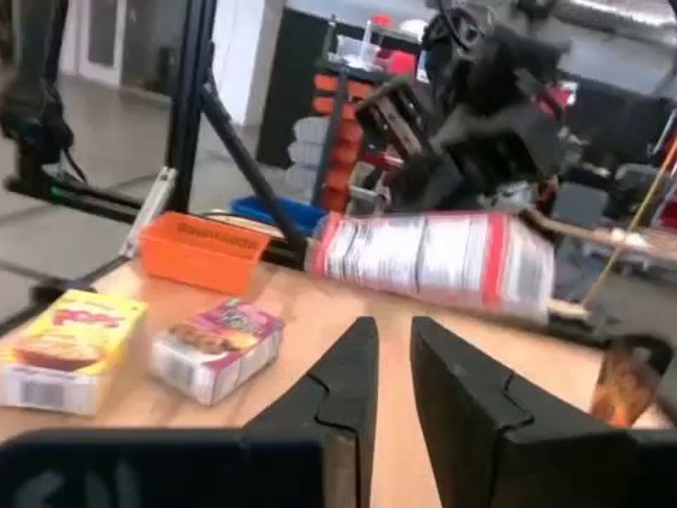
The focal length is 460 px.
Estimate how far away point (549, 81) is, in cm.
35.9
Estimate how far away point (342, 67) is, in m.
2.630
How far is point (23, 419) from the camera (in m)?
0.333
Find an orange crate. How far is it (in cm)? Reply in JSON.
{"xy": [200, 253], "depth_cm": 56.7}
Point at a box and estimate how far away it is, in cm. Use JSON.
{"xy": [59, 361], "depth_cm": 34.1}
